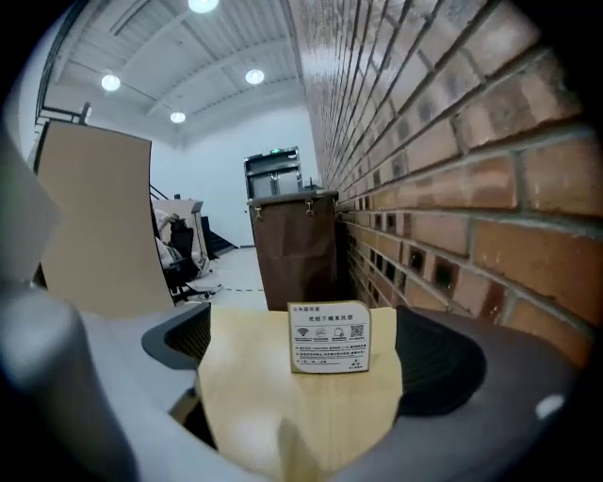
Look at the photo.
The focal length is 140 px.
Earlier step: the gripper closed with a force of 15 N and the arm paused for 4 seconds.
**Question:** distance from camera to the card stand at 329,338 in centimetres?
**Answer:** 17.0 centimeters

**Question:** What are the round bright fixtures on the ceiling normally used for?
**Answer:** They are used to light up the room.

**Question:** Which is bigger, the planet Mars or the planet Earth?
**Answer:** Earth is bigger.

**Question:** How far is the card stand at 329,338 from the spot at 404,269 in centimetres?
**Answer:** 20.6 centimeters

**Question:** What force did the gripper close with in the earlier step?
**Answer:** The gripper closed with a force of 15 N.

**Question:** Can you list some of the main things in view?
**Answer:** There is a brick wall, a brown bin-like container, a small sign on a wooden surface, a tan panel, a door and ceiling lights.

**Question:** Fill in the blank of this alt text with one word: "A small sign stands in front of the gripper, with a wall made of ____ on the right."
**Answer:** Brick

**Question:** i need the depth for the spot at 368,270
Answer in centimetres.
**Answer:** 47.6 centimeters

